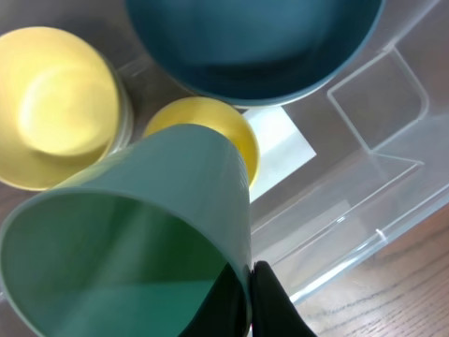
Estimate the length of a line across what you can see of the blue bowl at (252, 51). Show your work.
Physical size ~ 13.1 cm
Opposite edges: (150, 52), (356, 52)
Size in pixels = 356 - 150 = 206 px
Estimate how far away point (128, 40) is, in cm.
28.5
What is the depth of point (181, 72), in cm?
20.9
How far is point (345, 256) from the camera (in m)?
0.15
